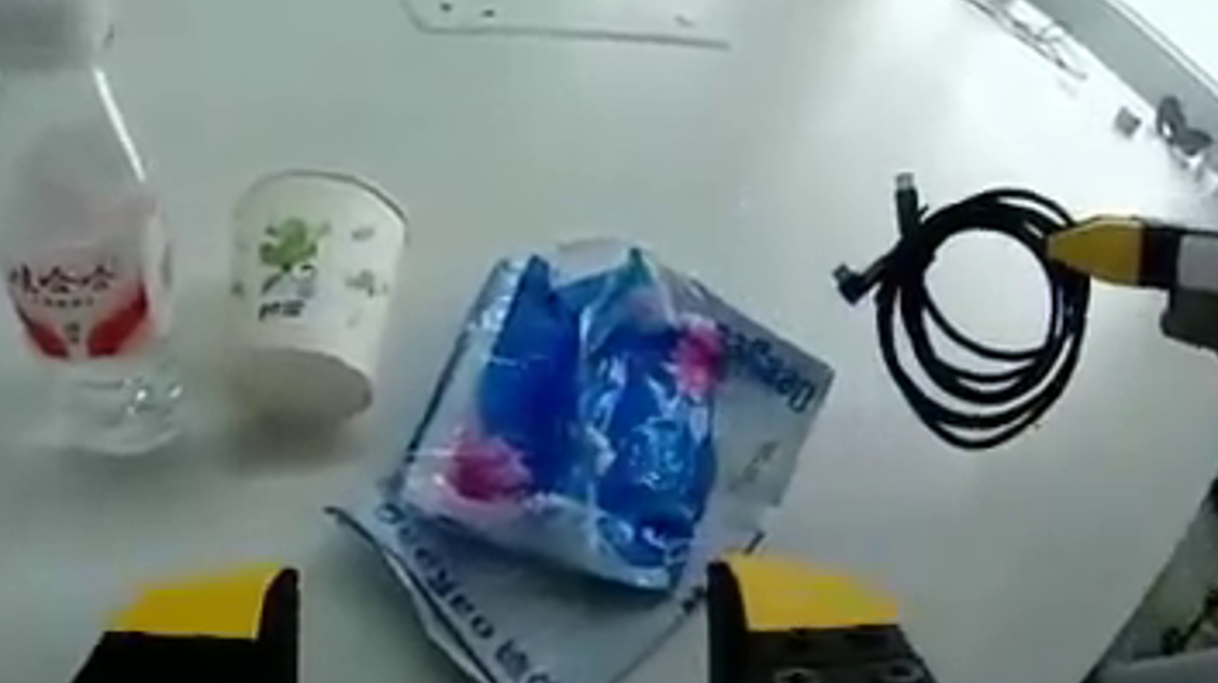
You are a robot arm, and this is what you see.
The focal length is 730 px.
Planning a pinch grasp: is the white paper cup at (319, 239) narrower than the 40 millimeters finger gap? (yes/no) no
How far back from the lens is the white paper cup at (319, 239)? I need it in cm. approximately 25.5 centimeters
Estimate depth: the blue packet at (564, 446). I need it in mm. approximately 235 millimeters
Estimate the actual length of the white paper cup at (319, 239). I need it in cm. approximately 9.3 centimeters
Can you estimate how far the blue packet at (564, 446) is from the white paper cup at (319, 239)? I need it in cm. approximately 11.2 centimeters
